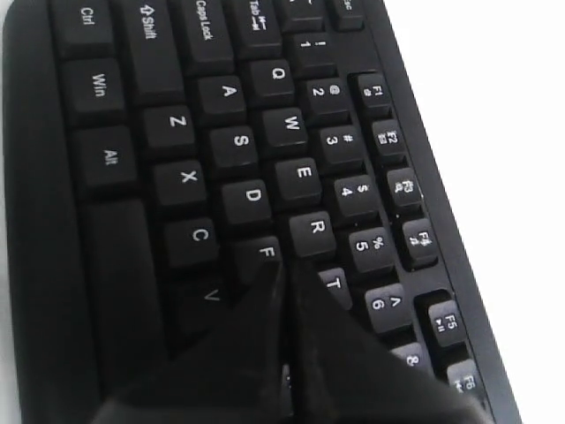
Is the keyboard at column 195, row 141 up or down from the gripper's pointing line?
Move the gripper up.
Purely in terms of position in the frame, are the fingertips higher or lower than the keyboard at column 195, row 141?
The fingertips are lower in the frame.
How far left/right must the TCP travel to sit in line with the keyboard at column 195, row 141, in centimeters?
Best guess: 2.9 cm to the left.
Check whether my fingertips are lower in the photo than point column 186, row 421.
No.
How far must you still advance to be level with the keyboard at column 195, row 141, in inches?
Still 1.5 in.
